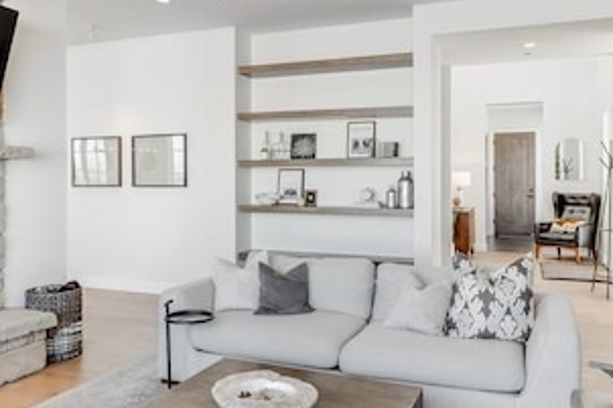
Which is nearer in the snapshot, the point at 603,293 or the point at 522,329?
the point at 522,329

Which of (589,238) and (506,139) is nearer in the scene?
(589,238)

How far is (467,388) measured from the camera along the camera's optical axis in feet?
9.53

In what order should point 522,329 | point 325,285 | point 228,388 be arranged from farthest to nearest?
point 325,285 → point 522,329 → point 228,388

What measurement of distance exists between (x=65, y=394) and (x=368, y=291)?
1.97m

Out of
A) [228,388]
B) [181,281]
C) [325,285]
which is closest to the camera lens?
[228,388]

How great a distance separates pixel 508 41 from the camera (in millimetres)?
5456

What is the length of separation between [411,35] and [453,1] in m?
0.63

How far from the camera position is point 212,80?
6.12 metres

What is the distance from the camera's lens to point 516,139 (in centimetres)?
1106

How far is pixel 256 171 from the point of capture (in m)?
6.36

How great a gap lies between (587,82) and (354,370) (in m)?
8.56

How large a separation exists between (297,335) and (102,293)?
3968 mm

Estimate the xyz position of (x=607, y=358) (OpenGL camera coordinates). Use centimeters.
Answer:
(224, -115, -432)

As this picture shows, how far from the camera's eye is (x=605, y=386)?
358cm

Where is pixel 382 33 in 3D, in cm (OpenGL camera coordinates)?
(76, 171, -573)

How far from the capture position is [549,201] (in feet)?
32.5

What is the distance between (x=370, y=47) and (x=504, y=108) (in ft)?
18.4

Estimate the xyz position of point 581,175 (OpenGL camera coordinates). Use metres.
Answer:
(4.61, 0.48, -9.68)

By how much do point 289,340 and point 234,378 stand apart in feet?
2.58

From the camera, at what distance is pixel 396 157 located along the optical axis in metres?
5.59

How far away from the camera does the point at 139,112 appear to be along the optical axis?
6597mm

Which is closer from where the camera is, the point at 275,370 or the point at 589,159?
the point at 275,370
